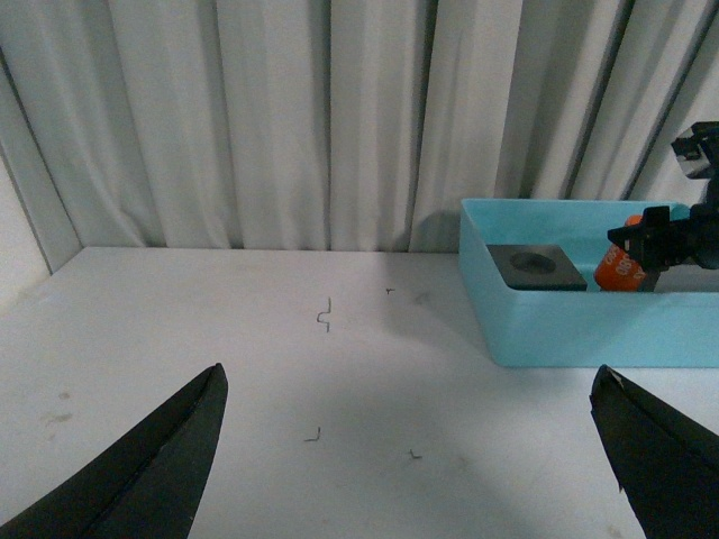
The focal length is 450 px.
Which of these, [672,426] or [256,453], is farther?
[256,453]

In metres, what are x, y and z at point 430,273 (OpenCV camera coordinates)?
(0.102, -0.004, 0.642)

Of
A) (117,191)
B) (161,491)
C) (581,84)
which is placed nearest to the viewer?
(161,491)

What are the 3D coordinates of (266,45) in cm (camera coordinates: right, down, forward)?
(-10.9, -27.2, 52.4)

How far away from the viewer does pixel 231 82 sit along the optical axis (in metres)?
0.544

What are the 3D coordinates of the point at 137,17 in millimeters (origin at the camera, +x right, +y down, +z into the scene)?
(-252, -294, 505)

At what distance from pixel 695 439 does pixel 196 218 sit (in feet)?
2.159

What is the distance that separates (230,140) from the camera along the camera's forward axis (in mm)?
591

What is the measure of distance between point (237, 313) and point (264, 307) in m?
0.034

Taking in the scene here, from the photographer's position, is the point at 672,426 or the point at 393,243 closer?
the point at 672,426

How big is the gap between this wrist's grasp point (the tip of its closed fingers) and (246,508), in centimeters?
30.5

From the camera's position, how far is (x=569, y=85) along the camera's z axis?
1.820 ft

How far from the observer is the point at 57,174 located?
0.614 metres

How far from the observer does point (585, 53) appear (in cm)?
53.3

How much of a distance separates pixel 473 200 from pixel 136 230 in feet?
1.640

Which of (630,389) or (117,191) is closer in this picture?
(630,389)

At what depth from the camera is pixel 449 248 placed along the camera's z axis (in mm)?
685

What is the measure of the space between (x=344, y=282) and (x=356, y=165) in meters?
0.159

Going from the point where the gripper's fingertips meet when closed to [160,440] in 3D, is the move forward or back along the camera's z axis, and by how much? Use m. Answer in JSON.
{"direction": "back", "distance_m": 0.027}

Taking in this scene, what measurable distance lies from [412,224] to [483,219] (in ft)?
0.331

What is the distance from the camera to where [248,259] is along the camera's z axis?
66.6 centimetres

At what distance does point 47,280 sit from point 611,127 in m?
0.784

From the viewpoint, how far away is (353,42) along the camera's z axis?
51.7 centimetres

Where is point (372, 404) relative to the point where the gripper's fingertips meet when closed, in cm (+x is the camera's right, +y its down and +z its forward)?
(0.4, 10.4, 33.4)

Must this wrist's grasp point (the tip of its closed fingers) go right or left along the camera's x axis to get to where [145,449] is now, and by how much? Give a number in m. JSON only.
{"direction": "left", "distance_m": 0.044}

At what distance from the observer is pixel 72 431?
1.319 ft

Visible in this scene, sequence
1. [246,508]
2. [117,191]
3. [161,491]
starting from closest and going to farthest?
[161,491] → [246,508] → [117,191]
